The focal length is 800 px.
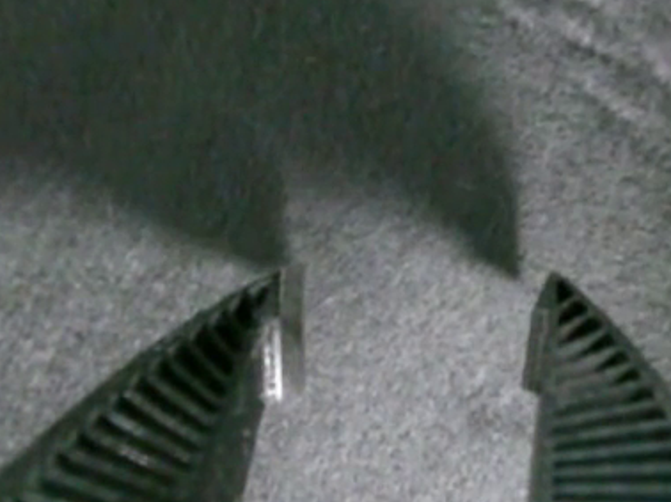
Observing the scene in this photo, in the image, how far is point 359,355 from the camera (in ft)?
0.463

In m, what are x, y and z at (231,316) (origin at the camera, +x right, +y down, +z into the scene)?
(-0.015, 0.010, 0.118)

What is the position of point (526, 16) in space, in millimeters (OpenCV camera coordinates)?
(31, -38, 128)

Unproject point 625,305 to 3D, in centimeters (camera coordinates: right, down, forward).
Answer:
(5.1, 1.0, 14.0)

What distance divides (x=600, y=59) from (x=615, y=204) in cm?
2.5

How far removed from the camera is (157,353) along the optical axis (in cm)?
10.8

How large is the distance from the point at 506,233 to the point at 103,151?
6.9 cm

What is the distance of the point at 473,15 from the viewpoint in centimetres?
12.7

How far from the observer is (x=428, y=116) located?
131mm

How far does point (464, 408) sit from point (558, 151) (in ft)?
0.158

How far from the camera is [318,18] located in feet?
0.417

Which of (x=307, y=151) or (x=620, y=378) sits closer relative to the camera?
(x=620, y=378)

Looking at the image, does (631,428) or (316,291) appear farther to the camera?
(316,291)

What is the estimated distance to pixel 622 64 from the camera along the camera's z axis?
130 mm

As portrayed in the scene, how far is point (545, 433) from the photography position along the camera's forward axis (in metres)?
0.100

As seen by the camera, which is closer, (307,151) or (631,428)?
(631,428)

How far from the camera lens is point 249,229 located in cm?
13.6

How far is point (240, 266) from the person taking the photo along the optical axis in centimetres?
13.7

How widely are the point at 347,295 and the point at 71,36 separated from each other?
62 mm

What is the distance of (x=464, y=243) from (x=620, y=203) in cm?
2.8
